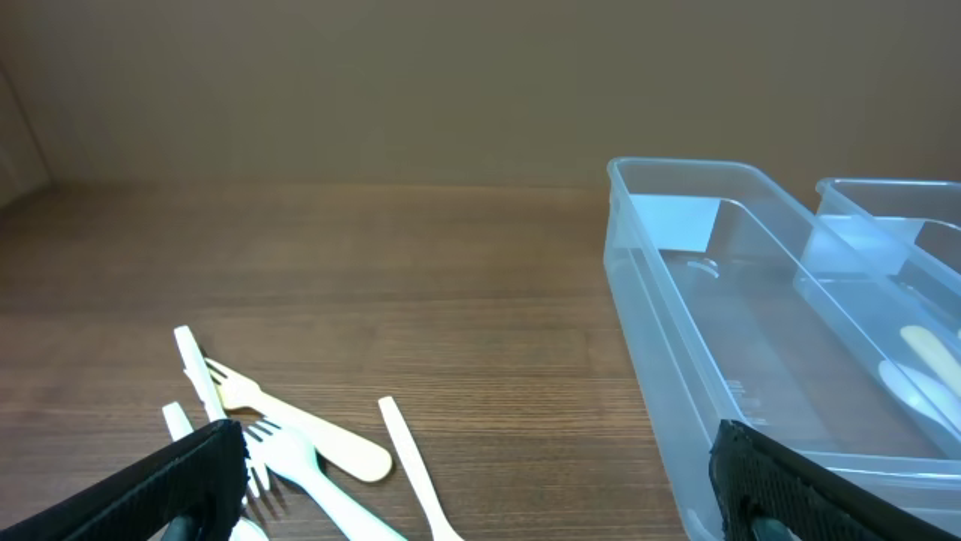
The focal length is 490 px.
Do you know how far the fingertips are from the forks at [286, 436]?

0.221 metres

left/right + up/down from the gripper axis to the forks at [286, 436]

0.111 metres left; 0.134 metres down

